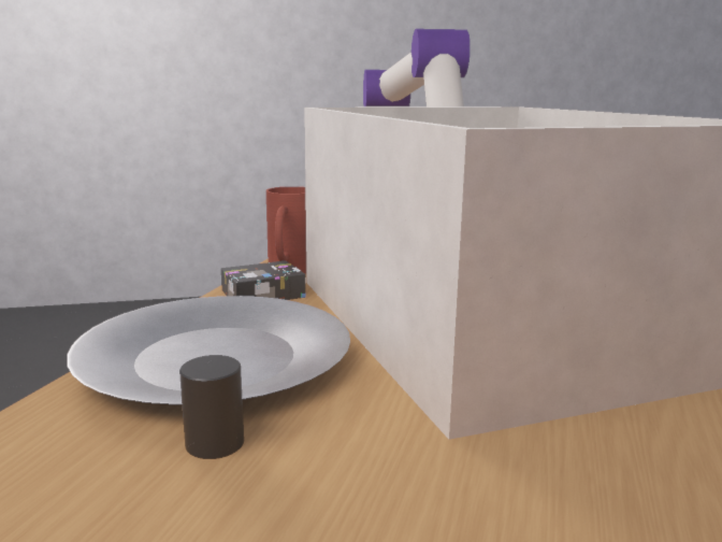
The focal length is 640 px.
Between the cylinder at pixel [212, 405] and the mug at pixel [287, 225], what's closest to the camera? The cylinder
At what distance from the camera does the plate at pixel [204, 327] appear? 65.6 centimetres
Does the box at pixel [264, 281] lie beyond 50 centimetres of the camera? Yes
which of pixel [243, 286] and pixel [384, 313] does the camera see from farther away Pixel [243, 286]
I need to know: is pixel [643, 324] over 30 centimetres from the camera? Yes
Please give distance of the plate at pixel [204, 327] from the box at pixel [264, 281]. 10.6 centimetres
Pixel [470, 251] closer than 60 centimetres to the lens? Yes
